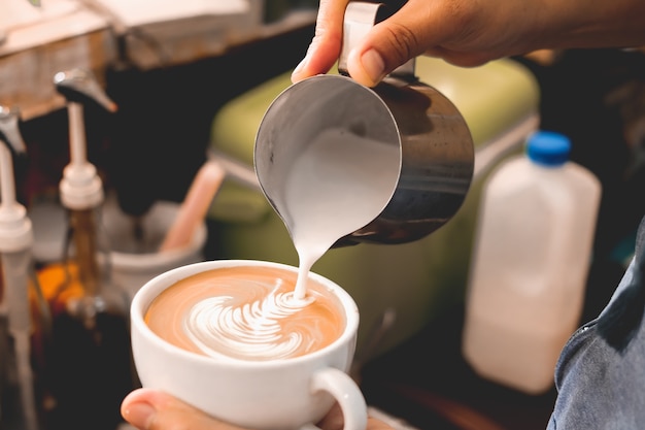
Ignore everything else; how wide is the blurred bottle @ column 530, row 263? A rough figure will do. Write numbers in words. Ten centimetres
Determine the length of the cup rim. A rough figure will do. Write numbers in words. Thirteen centimetres
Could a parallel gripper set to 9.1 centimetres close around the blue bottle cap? Yes
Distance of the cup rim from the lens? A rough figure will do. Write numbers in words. Eighty centimetres
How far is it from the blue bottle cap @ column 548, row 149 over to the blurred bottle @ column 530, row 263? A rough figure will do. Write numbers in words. Ten centimetres
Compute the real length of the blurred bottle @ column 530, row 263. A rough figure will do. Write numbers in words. Twenty-three centimetres
